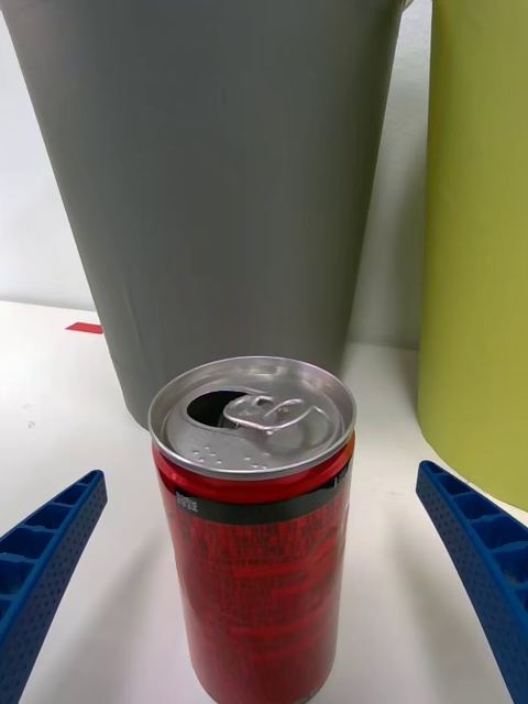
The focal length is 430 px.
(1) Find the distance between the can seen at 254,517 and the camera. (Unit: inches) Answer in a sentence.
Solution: The can seen at 254,517 is at a depth of 3.6 inches.
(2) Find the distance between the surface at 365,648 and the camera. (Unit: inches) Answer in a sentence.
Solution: The surface at 365,648 is at a depth of 6.1 inches.
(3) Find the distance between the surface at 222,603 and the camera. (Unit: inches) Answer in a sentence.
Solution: The surface at 222,603 is at a depth of 4.2 inches.
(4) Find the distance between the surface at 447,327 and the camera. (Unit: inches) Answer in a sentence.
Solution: The surface at 447,327 is at a depth of 8.4 inches.
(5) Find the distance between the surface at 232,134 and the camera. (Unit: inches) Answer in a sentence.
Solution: The surface at 232,134 is at a depth of 6.6 inches.
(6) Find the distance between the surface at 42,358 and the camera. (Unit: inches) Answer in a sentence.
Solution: The surface at 42,358 is at a depth of 14.8 inches.
